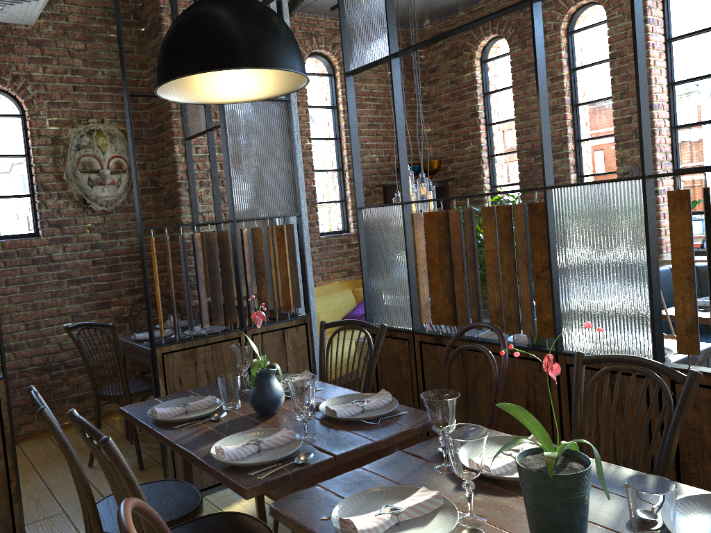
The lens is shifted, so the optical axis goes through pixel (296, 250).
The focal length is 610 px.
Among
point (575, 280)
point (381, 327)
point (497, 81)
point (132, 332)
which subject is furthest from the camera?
point (497, 81)

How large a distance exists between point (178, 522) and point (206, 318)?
133 cm

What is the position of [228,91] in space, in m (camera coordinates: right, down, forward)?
(-0.27, -0.61, 2.35)

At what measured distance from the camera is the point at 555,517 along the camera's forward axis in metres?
1.14

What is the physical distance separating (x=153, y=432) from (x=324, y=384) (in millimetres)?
709

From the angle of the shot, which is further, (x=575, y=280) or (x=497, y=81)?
(x=497, y=81)

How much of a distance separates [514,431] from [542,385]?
25cm

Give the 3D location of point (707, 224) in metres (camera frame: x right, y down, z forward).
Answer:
(1.18, -0.08, 1.75)

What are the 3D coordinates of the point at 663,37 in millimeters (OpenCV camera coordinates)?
(2862, -1668, 4790)

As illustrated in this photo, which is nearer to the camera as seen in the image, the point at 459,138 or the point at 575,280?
the point at 575,280

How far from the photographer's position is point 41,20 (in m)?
4.46

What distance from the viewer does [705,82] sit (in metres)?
4.64

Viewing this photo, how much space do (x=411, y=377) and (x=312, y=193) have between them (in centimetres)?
314

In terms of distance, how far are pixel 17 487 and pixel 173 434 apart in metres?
1.16

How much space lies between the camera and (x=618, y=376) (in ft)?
5.79

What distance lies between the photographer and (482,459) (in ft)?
4.14

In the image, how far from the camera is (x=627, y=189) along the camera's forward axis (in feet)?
6.46

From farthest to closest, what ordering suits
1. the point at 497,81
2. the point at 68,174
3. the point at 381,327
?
the point at 497,81 > the point at 68,174 > the point at 381,327

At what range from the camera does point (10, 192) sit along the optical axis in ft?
14.5

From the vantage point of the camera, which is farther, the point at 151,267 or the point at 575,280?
the point at 151,267

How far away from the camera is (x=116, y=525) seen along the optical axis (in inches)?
79.3

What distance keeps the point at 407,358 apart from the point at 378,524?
166 centimetres

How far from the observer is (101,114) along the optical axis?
4683 mm
